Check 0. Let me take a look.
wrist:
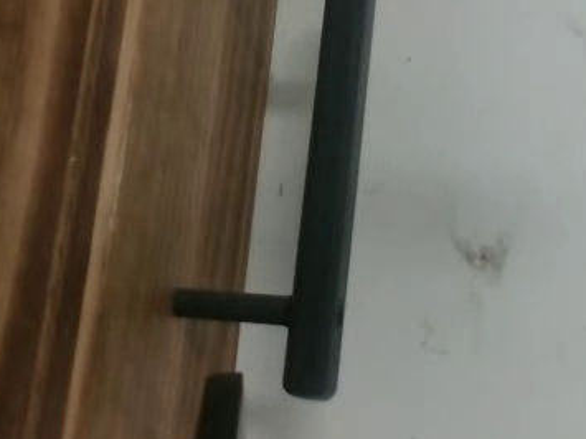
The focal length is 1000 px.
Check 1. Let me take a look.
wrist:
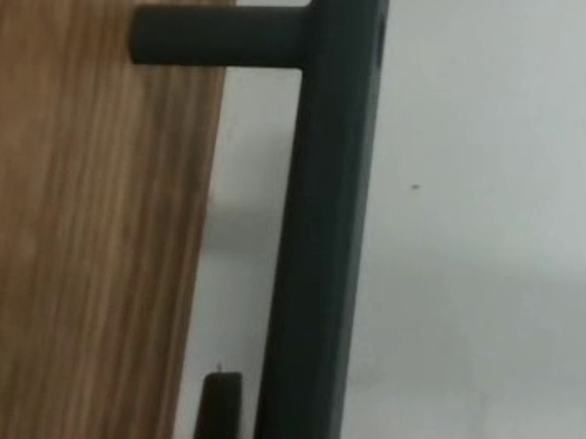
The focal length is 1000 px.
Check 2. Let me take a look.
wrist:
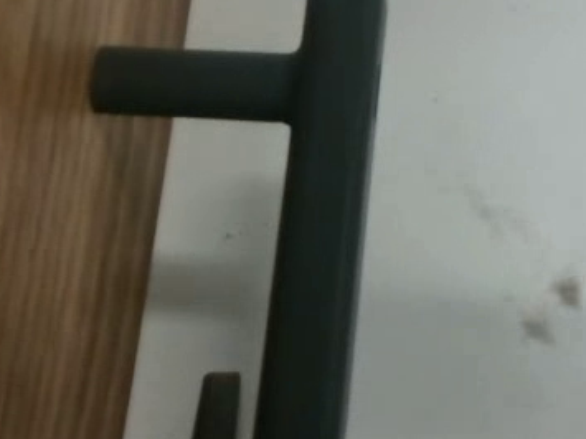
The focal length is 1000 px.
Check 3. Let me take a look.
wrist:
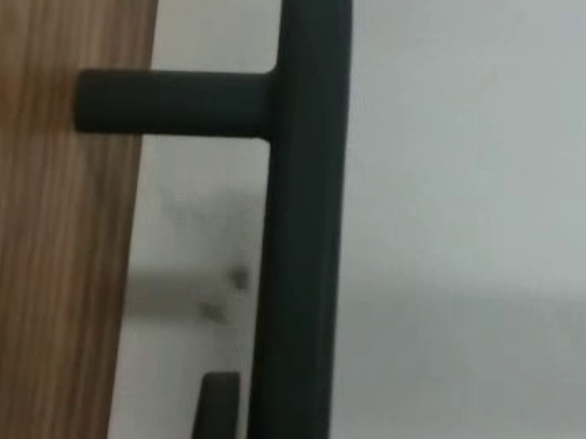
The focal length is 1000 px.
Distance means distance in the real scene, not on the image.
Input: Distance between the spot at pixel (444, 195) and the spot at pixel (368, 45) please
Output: 0.049 m.
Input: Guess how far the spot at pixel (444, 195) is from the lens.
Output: 0.265 m.
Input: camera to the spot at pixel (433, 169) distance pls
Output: 0.267 m.
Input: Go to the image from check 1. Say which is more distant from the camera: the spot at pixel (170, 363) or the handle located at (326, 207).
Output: The spot at pixel (170, 363).
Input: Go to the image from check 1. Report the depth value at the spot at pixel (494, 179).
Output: 0.268 m.
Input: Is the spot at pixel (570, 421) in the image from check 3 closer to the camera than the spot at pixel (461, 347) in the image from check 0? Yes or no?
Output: Yes.
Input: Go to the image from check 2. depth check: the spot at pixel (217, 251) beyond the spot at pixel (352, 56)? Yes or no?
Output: Yes.
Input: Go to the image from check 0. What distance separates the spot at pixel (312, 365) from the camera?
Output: 0.309 m.
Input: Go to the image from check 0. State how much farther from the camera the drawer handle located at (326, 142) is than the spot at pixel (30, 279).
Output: 0.050 m.
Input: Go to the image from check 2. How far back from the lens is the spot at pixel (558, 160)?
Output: 0.249 m.
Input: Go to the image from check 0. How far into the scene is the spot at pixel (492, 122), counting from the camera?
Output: 0.387 m.
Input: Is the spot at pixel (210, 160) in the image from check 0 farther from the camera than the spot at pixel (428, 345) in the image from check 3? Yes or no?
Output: Yes.
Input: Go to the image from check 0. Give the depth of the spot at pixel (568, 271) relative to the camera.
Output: 0.366 m.
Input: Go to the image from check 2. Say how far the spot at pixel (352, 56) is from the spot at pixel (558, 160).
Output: 0.103 m.
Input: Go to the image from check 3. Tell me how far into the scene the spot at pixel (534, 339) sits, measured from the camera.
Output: 0.252 m.
